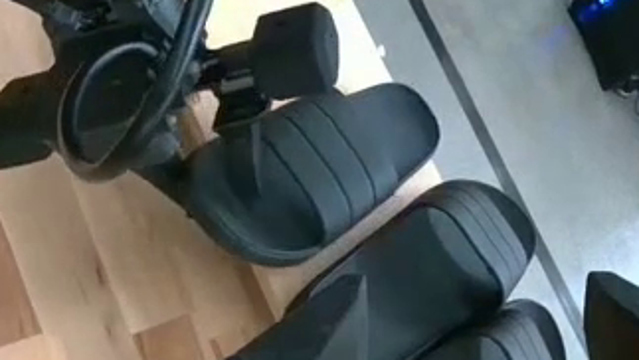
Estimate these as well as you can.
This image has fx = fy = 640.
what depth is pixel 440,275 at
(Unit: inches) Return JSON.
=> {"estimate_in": 17.9}
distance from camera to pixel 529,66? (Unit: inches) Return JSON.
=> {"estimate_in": 98.6}
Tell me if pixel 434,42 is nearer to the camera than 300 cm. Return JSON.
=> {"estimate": true}
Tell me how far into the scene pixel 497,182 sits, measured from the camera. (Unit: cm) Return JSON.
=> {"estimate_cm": 207.6}
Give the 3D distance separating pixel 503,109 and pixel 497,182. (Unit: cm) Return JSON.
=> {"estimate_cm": 33.9}
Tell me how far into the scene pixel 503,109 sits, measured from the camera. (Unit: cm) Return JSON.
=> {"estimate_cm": 227.0}
